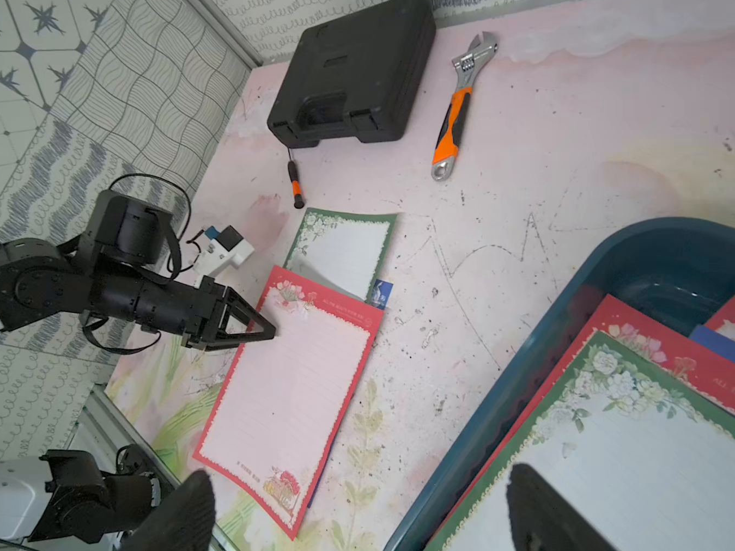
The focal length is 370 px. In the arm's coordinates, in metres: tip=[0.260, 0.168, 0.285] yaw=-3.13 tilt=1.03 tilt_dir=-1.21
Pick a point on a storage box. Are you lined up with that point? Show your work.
Storage box: at (675, 255)
Where the gripper would land if lowered vertically: (519, 485)
Gap right in the picture ≈ 0.140 m
Gap up in the picture ≈ 0.140 m
Picture right, in the arm's axes = (cos(yaw), sin(yaw)) = (cos(-3.13), sin(-3.13)) = (-1.000, -0.012)
Picture up, in the arm's axes = (-sin(yaw), cos(yaw)) = (0.012, -1.000)
Move = gap right * picture right + gap up * picture up = 0.140 * (-1.000, -0.012) + 0.140 * (0.012, -1.000) = (-0.138, -0.142) m
Goal = tip + move = (0.260, 0.168) + (-0.138, -0.142) = (0.122, 0.026) m
Length of the move = sqrt((-0.138)^2 + (-0.142)^2) = 0.198 m
Lined up (within 0.02 m)? 0.198 >= 0.02, so no
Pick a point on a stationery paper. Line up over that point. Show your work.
Stationery paper: at (715, 498)
Where the gripper would land if lowered vertically: (519, 485)
Gap right in the picture ≈ 0.120 m
Gap up in the picture ≈ -0.005 m
Picture right, in the arm's axes = (cos(yaw), sin(yaw)) = (cos(-3.13), sin(-3.13)) = (-1.000, -0.012)
Picture up, in the arm's axes = (-sin(yaw), cos(yaw)) = (0.012, -1.000)
Move = gap right * picture right + gap up * picture up = 0.120 * (-1.000, -0.012) + (-0.005) * (0.012, -1.000) = (-0.120, 0.004) m
Goal = tip + move = (0.260, 0.168) + (-0.120, 0.004) = (0.140, 0.172) m
Length of the move = sqrt((-0.120)^2 + 0.004^2) = 0.120 m
Already lined up (within 0.02 m)? 0.120 >= 0.02, so no
